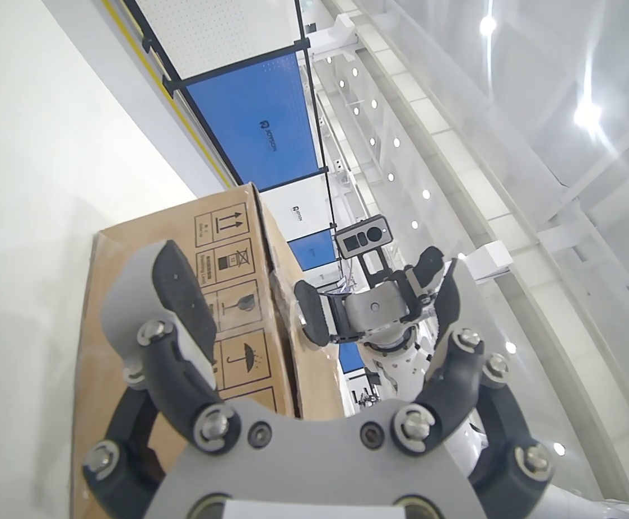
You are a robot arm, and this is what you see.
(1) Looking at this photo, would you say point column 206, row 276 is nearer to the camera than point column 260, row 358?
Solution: No
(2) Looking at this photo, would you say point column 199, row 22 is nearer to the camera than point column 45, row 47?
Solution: No
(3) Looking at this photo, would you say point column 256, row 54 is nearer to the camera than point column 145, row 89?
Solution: No
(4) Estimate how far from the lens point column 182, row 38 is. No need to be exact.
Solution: ~6 ft
